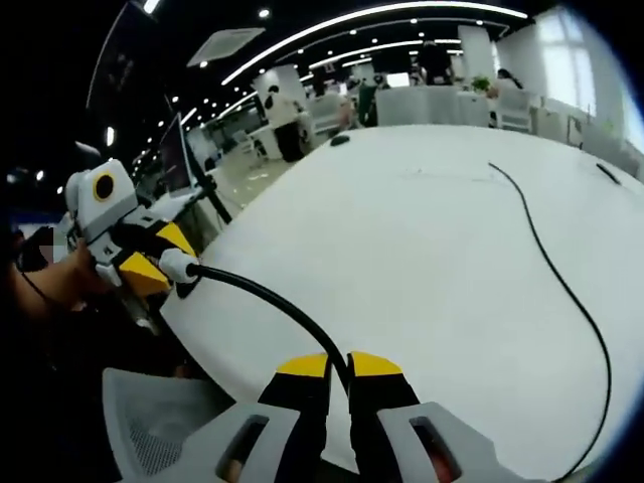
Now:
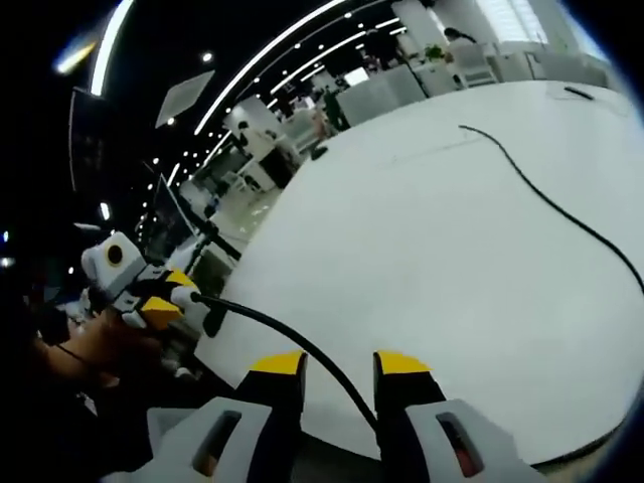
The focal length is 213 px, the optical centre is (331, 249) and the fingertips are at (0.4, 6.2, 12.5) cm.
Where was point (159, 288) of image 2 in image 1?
[147, 243]
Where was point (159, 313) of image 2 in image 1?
[141, 278]
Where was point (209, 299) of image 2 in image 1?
[206, 270]
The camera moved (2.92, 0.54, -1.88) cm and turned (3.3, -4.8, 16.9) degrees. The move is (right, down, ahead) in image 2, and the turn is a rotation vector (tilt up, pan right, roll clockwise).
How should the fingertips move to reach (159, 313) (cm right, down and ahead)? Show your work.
Same point in image 1: (141, 278)
Lens distortion: too large to triangulate
Estimated depth ≈ 13.5 cm
Right of the camera ≈ -15.0 cm
Down from the camera ≈ 5.6 cm
Offset = (right, down, depth) - fingertips = (-15.0, 5.6, 13.5) - (0.4, 6.2, 12.5) = (-15.4, -0.6, 1.0) cm
Between the fingers? no
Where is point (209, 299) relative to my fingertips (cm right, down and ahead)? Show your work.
Same point in image 1: (206, 270)
Lens distortion: too large to triangulate
Estimated depth ≈ 13.4 cm
Right of the camera ≈ -8.9 cm
Down from the camera ≈ 3.6 cm
Offset = (right, down, depth) - fingertips = (-8.9, 3.6, 13.4) - (0.4, 6.2, 12.5) = (-9.3, -2.6, 0.9) cm
Between the fingers? no
